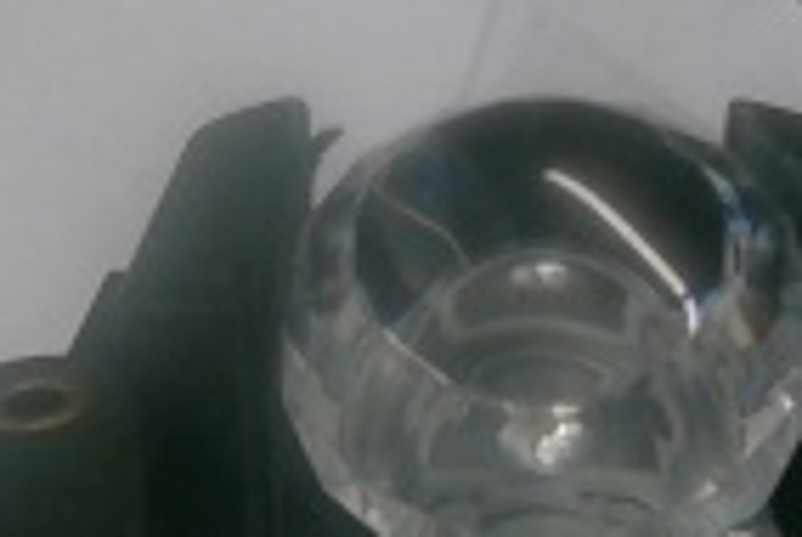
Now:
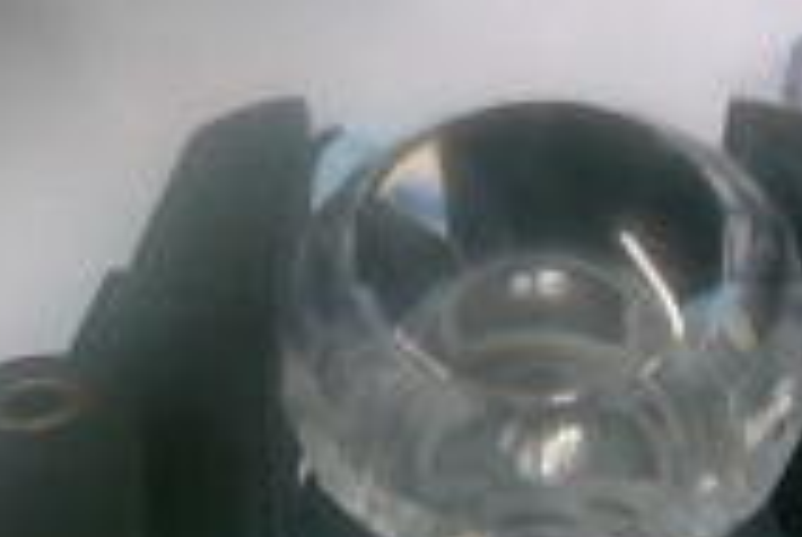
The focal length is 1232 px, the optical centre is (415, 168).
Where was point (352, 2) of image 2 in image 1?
out of view
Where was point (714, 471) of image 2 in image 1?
moved
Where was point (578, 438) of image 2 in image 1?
moved
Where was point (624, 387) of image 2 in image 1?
moved
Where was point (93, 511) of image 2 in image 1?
on the gripper
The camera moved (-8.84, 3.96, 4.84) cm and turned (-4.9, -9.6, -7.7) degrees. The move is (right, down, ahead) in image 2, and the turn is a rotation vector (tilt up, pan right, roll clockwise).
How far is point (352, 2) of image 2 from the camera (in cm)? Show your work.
Same point in image 1: out of view, so can't triangulate
Estimated depth ≈ 23.1 cm
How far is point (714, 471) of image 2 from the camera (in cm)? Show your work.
Same point in image 1: it moved, so can't triangulate
Estimated depth ≈ 7.7 cm
